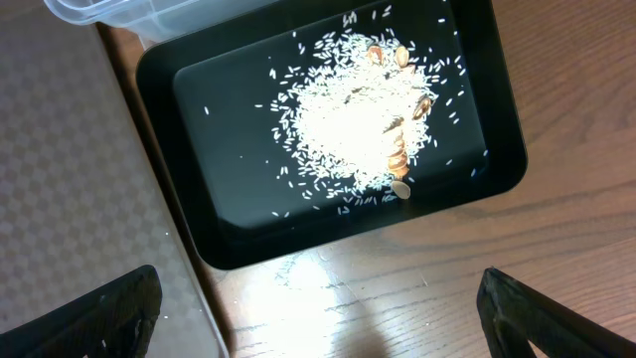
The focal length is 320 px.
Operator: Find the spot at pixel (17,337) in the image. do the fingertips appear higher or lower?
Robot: The fingertips are higher in the image.
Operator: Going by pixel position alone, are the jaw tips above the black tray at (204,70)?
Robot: No.
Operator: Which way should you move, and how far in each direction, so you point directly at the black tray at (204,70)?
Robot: In the wrist camera view, aligning the jaws with the black tray at (204,70) takes a move of 9.9 cm left and 4.0 cm up.
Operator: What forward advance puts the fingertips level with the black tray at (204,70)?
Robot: The forward offset of the black tray at (204,70) from the gripper's fingertips along the approach axis is 22.5 cm.
